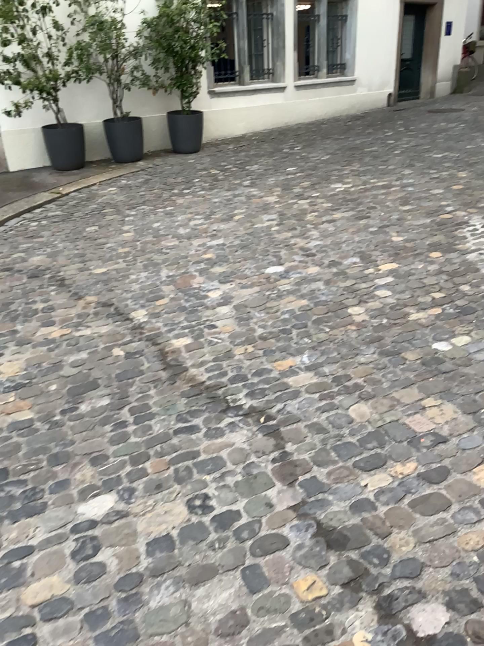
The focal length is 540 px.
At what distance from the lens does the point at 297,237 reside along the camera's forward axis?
14.1ft

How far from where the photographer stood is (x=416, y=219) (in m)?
4.52

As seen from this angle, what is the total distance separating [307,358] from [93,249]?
2.46 metres

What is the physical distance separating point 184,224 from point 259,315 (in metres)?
2.01

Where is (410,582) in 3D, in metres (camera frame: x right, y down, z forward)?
(0.49, 0.76, 1.54)

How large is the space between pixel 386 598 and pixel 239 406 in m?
1.02

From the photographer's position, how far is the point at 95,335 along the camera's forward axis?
308 centimetres

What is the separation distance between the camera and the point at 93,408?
244 cm

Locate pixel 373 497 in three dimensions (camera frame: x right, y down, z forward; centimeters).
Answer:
(45, 62, 183)

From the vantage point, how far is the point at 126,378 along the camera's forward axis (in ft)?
8.68

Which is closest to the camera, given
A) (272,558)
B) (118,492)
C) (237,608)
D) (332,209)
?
(237,608)

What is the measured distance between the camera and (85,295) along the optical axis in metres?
3.60

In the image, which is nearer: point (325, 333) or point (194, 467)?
point (194, 467)

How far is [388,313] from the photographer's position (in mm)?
3006

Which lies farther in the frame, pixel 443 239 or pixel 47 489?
pixel 443 239

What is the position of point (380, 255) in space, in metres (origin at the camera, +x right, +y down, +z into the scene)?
(0.99, -0.43, 3.81)

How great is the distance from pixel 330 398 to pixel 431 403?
0.42 m

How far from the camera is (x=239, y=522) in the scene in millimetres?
1784

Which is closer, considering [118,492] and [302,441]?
[118,492]

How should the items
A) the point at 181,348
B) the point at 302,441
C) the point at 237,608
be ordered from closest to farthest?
the point at 237,608 → the point at 302,441 → the point at 181,348

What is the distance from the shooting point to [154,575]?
5.34ft

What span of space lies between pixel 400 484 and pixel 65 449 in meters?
1.31

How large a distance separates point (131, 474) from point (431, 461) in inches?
43.7
